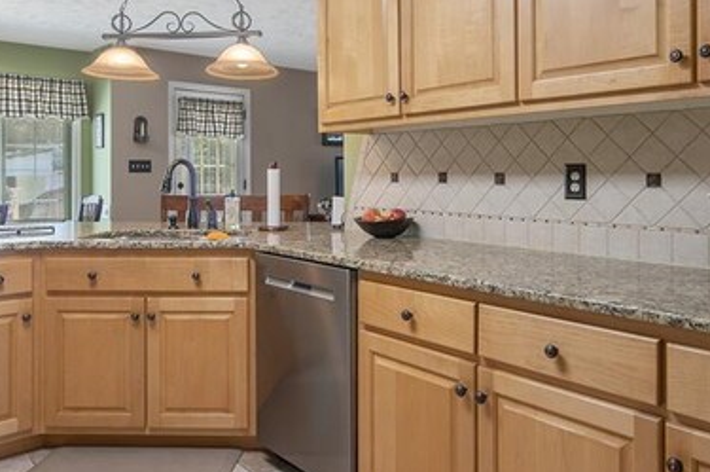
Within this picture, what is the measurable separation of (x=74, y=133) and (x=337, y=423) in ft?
17.7

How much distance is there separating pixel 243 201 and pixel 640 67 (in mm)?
2854

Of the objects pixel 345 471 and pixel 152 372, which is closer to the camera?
pixel 345 471

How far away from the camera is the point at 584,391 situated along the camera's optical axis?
1.32 m

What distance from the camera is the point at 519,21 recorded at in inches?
66.6

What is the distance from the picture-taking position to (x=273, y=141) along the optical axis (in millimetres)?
7025

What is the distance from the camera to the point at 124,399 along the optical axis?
8.19 ft

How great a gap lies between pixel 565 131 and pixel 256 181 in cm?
533

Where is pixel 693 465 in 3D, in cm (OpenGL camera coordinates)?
(65, -43, -115)

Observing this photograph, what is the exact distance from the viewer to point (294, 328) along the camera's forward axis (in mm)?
2160

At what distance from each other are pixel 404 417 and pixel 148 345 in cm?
118

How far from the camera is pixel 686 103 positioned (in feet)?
5.08

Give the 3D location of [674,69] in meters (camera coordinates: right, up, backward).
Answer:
(0.79, 0.41, -1.38)

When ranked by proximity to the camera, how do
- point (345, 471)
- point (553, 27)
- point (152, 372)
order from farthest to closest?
point (152, 372) > point (345, 471) > point (553, 27)

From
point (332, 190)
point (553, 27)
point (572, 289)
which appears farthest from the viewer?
point (332, 190)

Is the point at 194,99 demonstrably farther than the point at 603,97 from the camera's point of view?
Yes

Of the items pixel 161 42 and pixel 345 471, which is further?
pixel 161 42

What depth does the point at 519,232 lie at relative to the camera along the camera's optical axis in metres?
2.13

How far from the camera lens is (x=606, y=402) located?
127 cm

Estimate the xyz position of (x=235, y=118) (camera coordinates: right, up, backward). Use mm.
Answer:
(-1357, 1361, -6701)

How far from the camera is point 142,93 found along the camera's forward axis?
5927 mm

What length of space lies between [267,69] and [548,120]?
152 cm

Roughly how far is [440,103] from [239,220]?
1.49 meters
